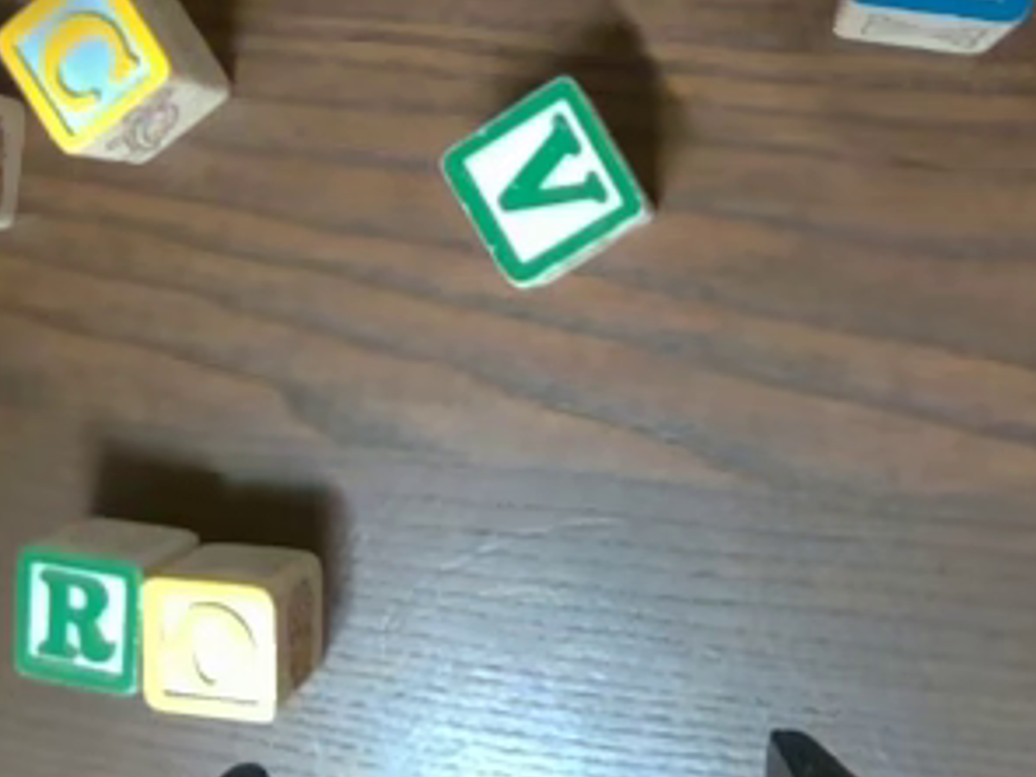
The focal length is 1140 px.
What width must the gripper clear to close on the green block near 544,183? (Unit: centimeters)
=> 2.9
From the camera, how far is the yellow block near 85,61? (Unit: centimeters)
=> 22.9
Please report the distance between the lens and the green block near 544,183. (Unit: centimeters)
=> 21.3
At what distance from the camera does the yellow-faced cube near 232,603 appear? (Unit: centimeters)
=> 23.8
